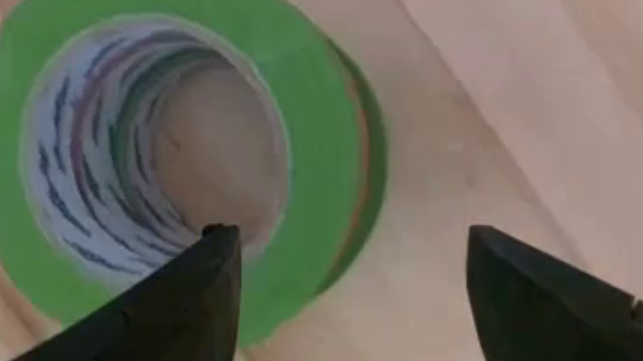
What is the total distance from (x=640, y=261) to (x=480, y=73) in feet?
0.30

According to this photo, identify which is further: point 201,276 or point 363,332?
point 363,332

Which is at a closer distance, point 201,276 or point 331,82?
point 201,276

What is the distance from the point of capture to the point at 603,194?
0.22 metres

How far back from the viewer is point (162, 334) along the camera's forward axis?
0.220 feet

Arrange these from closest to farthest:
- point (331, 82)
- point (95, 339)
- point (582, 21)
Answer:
point (95, 339)
point (331, 82)
point (582, 21)

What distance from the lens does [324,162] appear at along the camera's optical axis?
0.16m

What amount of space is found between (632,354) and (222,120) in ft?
0.63

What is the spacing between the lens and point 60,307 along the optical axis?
0.18m

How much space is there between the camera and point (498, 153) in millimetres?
226

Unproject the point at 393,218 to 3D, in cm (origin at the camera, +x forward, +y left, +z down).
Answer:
(23.5, -2.7, 1.5)

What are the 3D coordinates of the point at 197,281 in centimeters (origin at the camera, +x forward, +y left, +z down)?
(8.1, 1.7, 1.3)

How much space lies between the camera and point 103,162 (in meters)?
0.21

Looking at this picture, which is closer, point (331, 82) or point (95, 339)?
point (95, 339)

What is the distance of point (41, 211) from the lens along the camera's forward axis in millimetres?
176

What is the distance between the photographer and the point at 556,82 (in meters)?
0.22

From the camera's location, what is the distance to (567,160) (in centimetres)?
22.4

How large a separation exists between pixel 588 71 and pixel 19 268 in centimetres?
20.2

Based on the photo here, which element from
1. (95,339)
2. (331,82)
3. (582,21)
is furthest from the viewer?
(582,21)

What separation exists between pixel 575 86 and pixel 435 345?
0.365 feet

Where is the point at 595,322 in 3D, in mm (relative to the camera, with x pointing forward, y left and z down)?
(71, -32, 16)

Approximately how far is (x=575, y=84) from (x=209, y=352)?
7.24 inches
